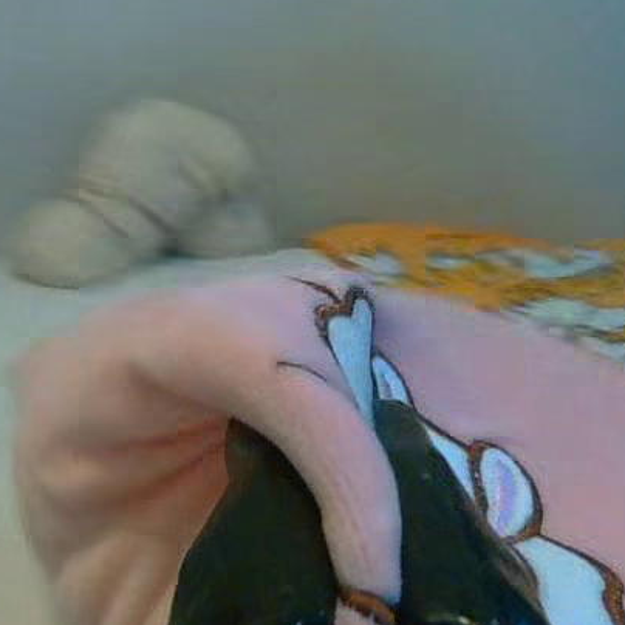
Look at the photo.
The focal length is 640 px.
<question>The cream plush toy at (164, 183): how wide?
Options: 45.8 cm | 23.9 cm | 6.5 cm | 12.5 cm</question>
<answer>23.9 cm</answer>
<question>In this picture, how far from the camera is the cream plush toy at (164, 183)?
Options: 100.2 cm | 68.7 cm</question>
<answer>100.2 cm</answer>
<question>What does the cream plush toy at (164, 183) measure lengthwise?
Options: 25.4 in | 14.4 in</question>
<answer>14.4 in</answer>
